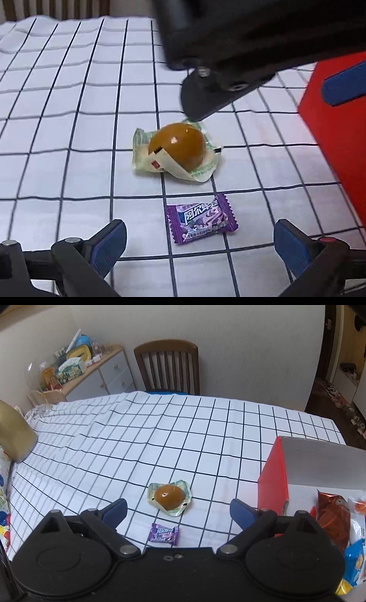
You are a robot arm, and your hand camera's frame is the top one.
In this photo, of the purple candy at (x=201, y=222) and pixel (x=31, y=36), the one closer to the camera is the purple candy at (x=201, y=222).
Seen from the camera, pixel (x=238, y=203) lies at a depth of 8 in.
A string stretched from pixel (x=92, y=126) to the purple candy at (x=201, y=222) would measure 5 in.
The direct distance between pixel (x=238, y=203) and pixel (x=47, y=53) works out to 12 in.
Measured from the camera, the closer of pixel (x=92, y=126) and pixel (x=47, y=53) is pixel (x=92, y=126).
Checking pixel (x=183, y=212) against pixel (x=121, y=88), the one with less depth is pixel (x=183, y=212).
